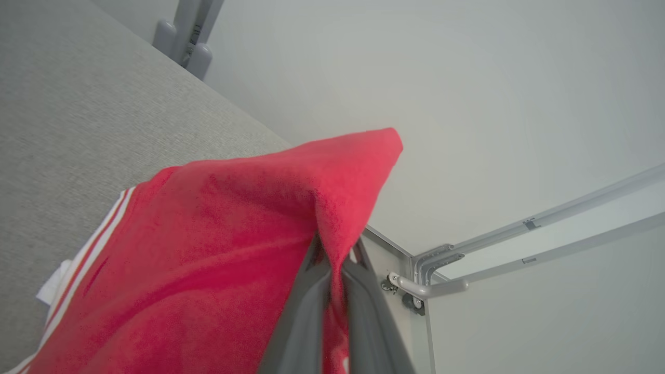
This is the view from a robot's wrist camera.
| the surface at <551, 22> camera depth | 42.9 cm |
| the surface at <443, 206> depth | 78.1 cm |
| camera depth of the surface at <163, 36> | 52.4 cm |
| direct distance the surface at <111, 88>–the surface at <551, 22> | 66.4 cm |
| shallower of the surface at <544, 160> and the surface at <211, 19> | the surface at <211, 19> |
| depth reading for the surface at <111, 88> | 24.3 cm |
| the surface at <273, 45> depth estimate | 52.6 cm |
